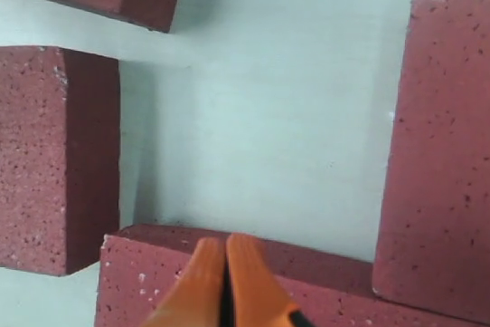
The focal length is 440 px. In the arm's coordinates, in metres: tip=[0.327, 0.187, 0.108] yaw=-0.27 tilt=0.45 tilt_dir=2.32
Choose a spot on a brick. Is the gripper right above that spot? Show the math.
Brick: at (31, 111)
Spot straight below the gripper: (313, 188)
Gap right in the image: about -0.137 m
Gap up in the image: about 0.036 m
Image right, in the arm's axes = (cos(yaw), sin(yaw)) = (cos(-0.27), sin(-0.27)) = (0.964, -0.267)
Image up, in the arm's axes = (-sin(yaw), cos(yaw)) = (0.267, 0.964)
Move = gap right * image right + gap up * image up = -0.137 * (0.964, -0.267) + 0.036 * (0.267, 0.964) = (-0.122, 0.071) m
Target = tip + move = (0.327, 0.187) + (-0.122, 0.071) = (0.205, 0.258) m
Length of the move = sqrt((-0.122)^2 + 0.071^2) = 0.141 m
Lined up (within 0.02 m)? 0.141 >= 0.02, so no
